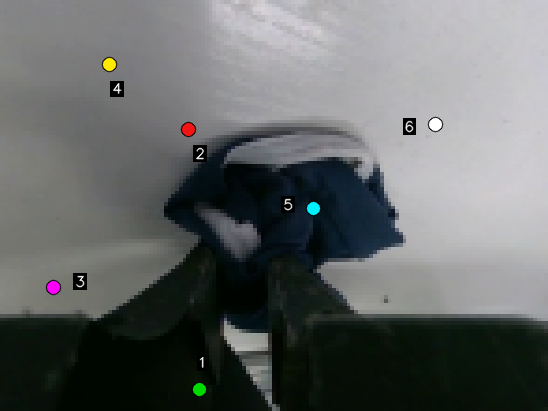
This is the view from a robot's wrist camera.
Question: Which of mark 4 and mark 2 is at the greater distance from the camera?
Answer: I think mark 2.

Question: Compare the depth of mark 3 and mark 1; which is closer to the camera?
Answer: Mark 1.

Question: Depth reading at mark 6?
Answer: Close to 15.0 cm.

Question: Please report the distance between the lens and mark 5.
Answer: Approximately 14.8 cm.

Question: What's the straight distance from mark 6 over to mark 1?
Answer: roughly 12.0 cm

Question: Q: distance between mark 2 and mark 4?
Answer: The distance is about 2.9 cm.

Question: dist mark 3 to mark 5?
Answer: The distance is about 10.3 cm.

